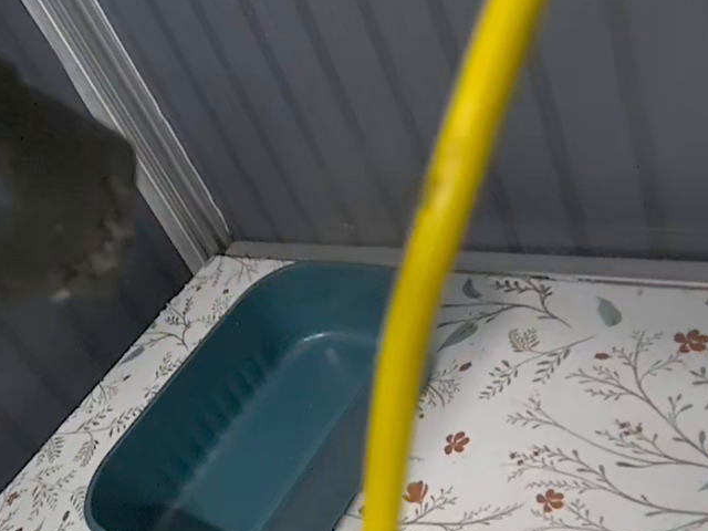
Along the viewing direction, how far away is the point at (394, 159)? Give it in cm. ~63.2 centimetres
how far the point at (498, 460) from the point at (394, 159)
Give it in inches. ~10.8 inches
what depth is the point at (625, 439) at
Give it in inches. ~16.3 inches
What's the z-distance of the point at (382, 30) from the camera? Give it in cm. ~55.7 centimetres
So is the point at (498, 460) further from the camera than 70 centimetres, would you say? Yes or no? no
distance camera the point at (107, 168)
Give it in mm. ~86 millimetres
